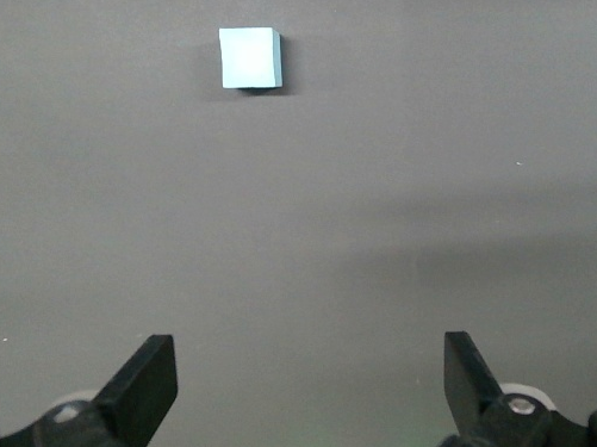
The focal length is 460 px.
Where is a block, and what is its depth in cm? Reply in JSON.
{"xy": [250, 49], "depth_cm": 49.2}
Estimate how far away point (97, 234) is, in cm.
59.8
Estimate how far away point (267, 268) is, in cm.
60.6
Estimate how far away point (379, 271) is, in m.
0.606
